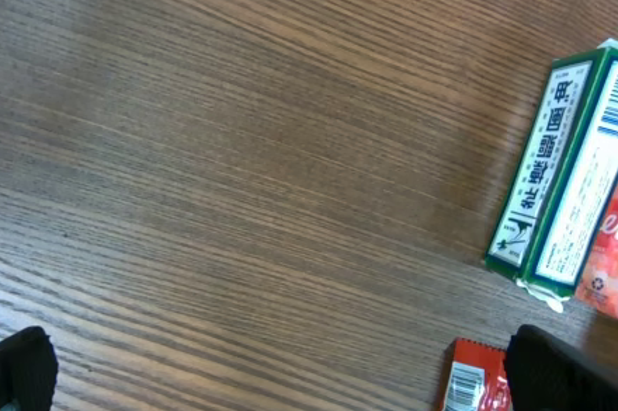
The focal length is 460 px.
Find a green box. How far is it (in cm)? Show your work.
Position in the image: (601, 82)
Opposite edges: (520, 284), (617, 42)
Size in the image = sqrt((617 - 520)**2 + (284 - 42)**2) = 261 px
Physical size ~ 9.6 cm
Distance from the camera = focal length * physical size / size in the image = 460 * 9.6 / 261 = 16.9 cm
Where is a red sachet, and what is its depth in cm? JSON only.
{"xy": [476, 394], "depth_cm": 20.3}
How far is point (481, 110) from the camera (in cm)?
19.8
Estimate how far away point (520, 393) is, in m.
0.091
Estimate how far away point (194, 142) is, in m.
0.188
